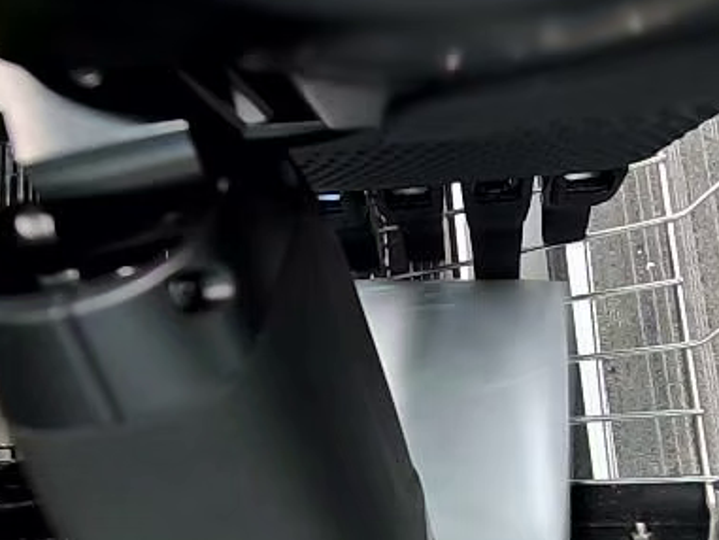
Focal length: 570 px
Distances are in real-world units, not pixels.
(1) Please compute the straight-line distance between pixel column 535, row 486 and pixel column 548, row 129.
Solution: The actual distance between pixel column 535, row 486 and pixel column 548, row 129 is close to 7.8 centimeters.
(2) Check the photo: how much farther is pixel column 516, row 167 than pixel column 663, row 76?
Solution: In this image, pixel column 516, row 167 is behind pixel column 663, row 76 by roughly 3.2 centimeters.
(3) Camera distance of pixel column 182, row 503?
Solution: Along the camera's viewing axis, pixel column 182, row 503 is 5.2 centimeters out.
